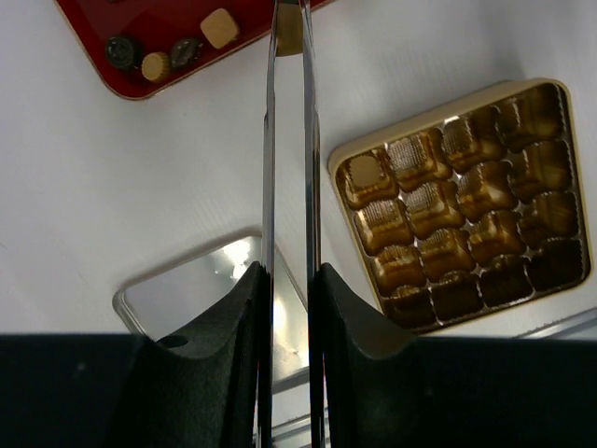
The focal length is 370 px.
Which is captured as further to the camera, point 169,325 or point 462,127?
point 169,325

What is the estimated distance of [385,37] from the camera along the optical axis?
298 mm

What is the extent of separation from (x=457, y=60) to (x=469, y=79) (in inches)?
0.77

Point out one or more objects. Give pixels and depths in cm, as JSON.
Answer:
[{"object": "gold tray", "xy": [420, 124], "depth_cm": 27.6}, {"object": "chocolate", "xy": [187, 51], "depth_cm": 29.2}]

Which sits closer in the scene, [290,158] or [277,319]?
[290,158]

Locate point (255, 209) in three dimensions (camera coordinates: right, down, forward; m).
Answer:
(-0.042, -0.016, 0.350)

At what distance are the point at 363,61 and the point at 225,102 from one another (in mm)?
122

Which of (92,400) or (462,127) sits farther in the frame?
(462,127)

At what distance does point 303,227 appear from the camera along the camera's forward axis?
35.6 centimetres

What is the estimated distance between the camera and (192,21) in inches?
11.65

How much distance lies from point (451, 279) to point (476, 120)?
0.149 m

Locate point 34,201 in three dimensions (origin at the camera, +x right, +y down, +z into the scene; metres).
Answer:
(-0.257, -0.024, 0.351)

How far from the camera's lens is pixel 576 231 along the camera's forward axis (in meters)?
0.297

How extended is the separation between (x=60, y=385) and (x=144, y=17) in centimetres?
33.9

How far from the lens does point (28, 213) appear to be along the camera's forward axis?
0.355 m

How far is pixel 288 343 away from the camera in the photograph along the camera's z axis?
1.311ft

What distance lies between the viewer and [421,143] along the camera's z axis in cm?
30.7

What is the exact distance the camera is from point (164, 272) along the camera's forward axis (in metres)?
0.374
